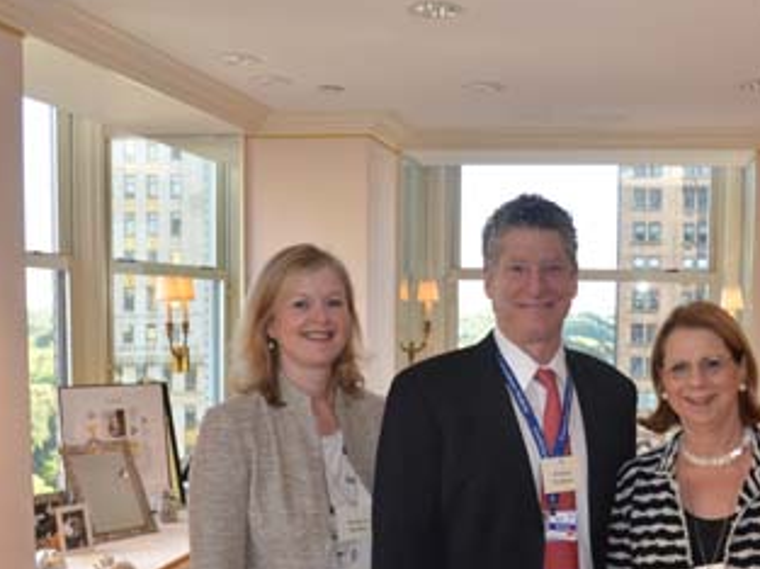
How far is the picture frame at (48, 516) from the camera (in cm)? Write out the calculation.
Edge pixels: (50, 492), (51, 546)
Actual size ≈ 20.4 cm
Size in the image = √((51 − 50)² + (546 − 492)²) = 54 px
Focal length ≈ 980 px
Depth = focal length × actual size / size in the image = 980 × 20.4 / 54 = 370.2 cm
